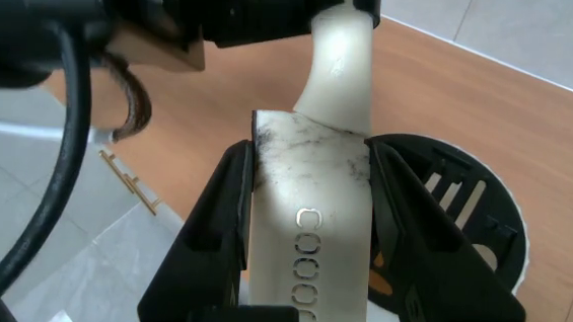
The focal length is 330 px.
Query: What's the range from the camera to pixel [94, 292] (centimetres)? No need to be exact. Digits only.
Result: 123
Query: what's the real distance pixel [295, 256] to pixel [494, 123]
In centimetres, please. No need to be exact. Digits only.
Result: 57
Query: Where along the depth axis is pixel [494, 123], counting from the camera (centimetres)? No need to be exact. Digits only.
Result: 56
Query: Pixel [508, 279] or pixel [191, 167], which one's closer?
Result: pixel [508, 279]
